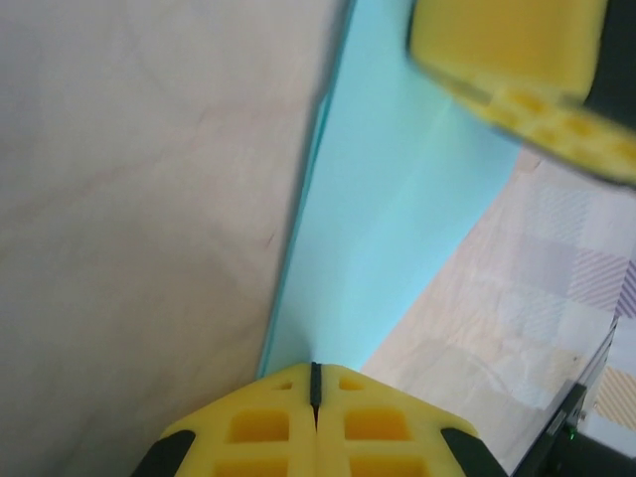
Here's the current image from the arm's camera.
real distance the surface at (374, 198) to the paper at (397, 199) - 1.0 cm
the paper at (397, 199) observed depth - 10.3 cm
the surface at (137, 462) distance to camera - 6.7 cm
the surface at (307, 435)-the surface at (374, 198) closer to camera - the surface at (307, 435)
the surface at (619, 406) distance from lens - 59.7 cm
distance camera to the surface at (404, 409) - 6.9 cm
